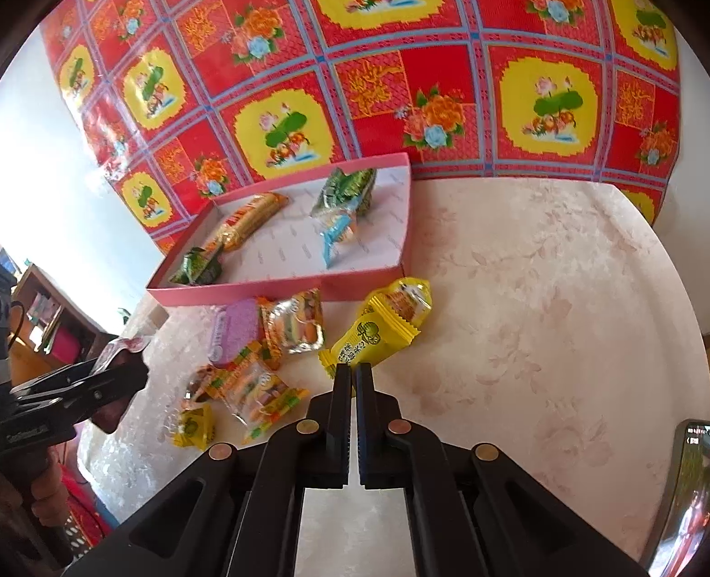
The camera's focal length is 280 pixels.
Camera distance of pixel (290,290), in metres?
That's 0.195 metres.
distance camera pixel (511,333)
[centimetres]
Estimated at 15.0 centimetres.
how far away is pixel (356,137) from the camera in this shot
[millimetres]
About 271 millimetres from the camera.
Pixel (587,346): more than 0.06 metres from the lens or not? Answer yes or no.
yes
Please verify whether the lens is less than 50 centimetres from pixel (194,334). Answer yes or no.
yes
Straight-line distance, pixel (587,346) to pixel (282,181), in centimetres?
34.9 centimetres
